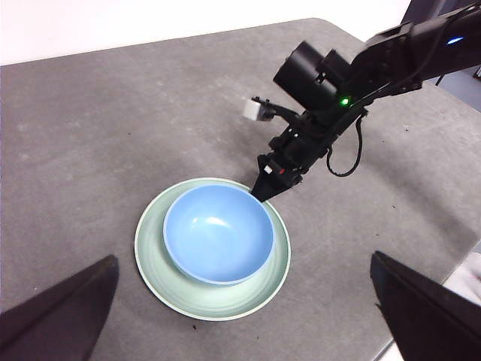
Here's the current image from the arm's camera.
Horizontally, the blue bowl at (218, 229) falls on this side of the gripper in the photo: left
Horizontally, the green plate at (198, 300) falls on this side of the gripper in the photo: left
